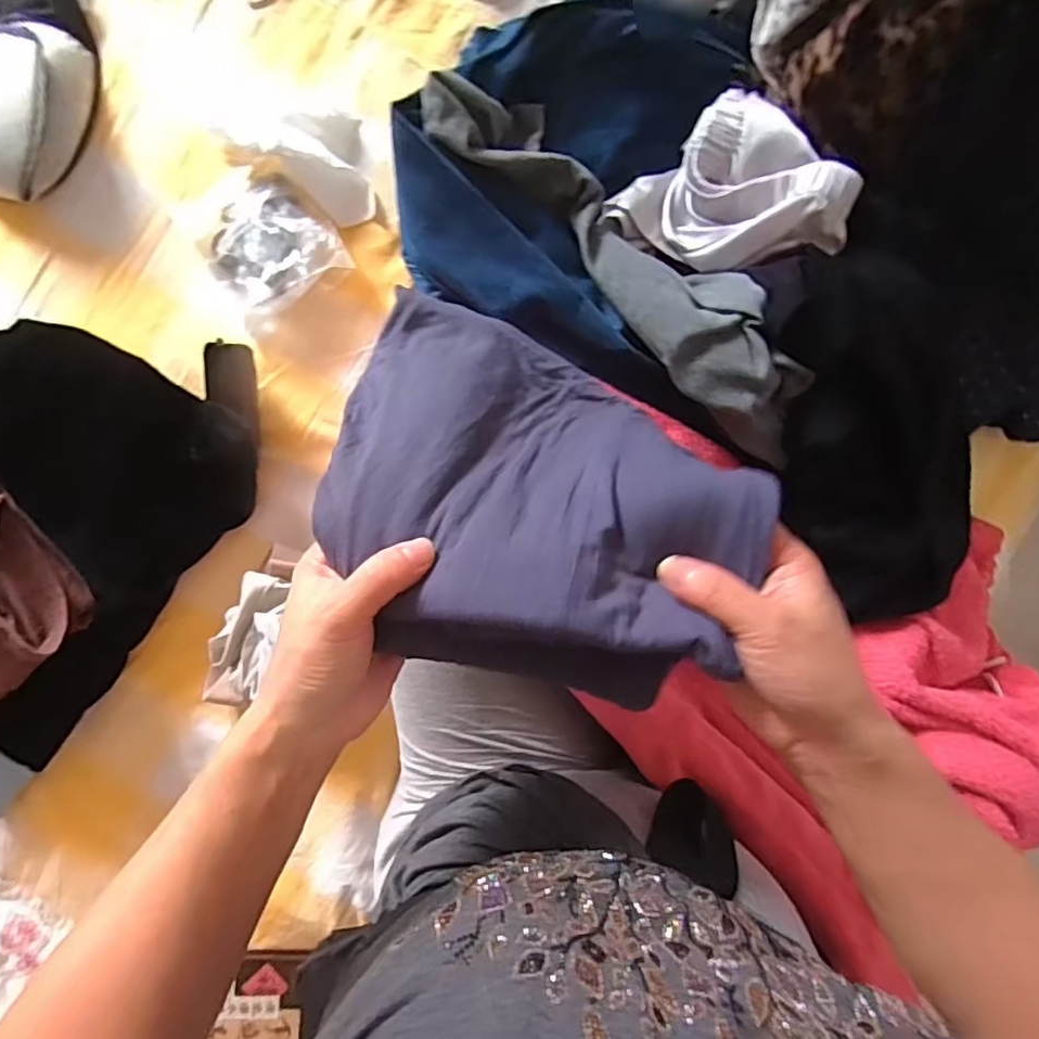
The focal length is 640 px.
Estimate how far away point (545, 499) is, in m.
0.328
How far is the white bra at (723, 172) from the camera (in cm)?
51.6
